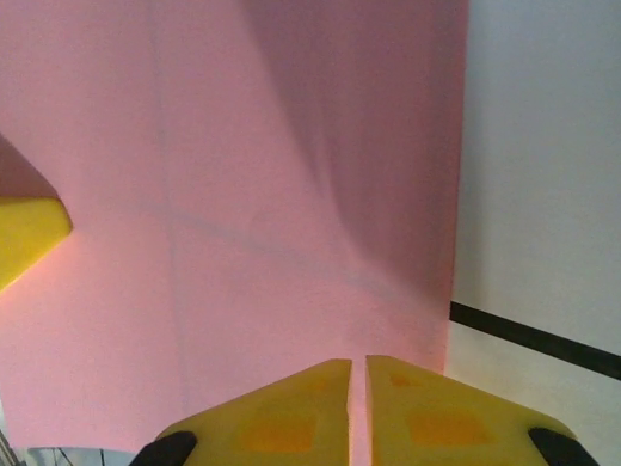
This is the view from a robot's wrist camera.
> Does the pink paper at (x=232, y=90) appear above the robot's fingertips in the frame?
yes
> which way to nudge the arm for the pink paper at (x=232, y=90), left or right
left
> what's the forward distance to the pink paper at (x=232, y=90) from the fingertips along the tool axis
5.4 cm
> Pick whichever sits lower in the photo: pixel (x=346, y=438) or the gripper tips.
pixel (x=346, y=438)
